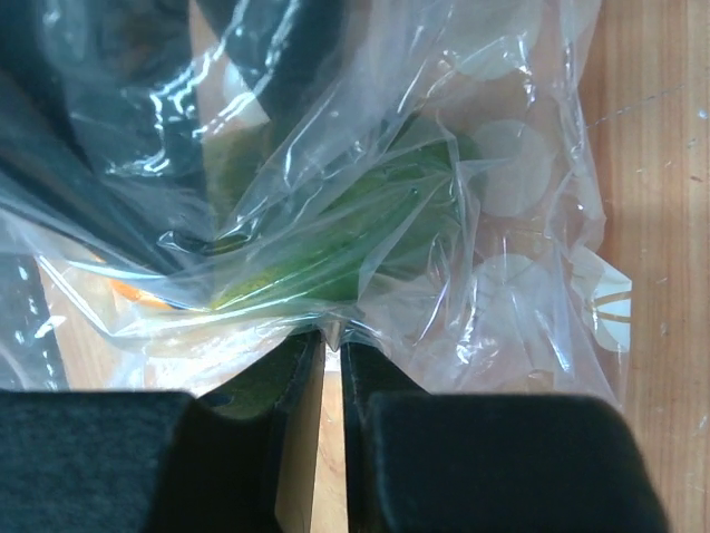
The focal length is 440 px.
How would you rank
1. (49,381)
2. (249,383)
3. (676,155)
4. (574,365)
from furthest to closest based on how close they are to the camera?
(49,381) > (574,365) > (676,155) > (249,383)

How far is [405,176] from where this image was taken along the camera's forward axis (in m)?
0.143

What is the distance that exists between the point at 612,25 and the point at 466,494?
0.143 meters

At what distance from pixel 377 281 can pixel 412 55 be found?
7.9cm

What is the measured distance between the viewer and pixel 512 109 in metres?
0.148

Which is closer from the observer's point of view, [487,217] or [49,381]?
[487,217]

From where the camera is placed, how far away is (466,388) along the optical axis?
0.537 feet

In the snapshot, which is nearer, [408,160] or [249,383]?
[249,383]

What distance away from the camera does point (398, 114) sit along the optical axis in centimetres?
15.1

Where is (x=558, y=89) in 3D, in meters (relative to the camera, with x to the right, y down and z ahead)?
(0.064, -0.055, 0.135)

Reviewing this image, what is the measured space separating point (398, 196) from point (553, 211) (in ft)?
0.166

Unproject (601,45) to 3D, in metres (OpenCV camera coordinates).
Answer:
(0.072, -0.064, 0.125)

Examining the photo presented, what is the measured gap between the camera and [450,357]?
0.161 meters

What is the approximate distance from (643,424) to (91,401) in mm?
166

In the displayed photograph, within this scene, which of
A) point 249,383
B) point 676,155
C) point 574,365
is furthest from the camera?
point 574,365

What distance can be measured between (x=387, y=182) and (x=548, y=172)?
0.052 meters

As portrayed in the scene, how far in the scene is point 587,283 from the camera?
0.462 feet

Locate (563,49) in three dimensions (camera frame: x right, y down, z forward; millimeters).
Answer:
(62, -65, 128)

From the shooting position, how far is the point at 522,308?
150mm

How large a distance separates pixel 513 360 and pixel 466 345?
0.018 m

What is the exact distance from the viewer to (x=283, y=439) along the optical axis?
6.4cm

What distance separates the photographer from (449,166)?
0.148 metres
